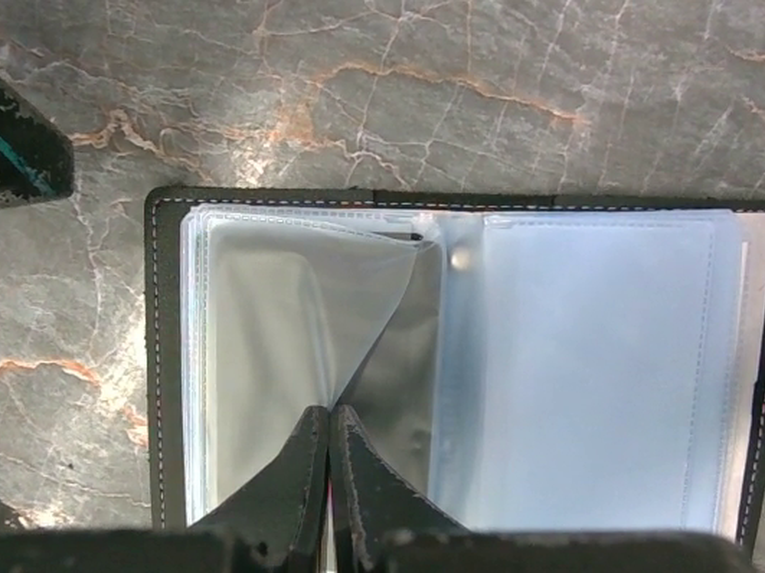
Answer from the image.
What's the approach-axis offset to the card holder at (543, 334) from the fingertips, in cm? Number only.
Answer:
1.6
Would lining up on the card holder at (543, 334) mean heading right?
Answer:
yes
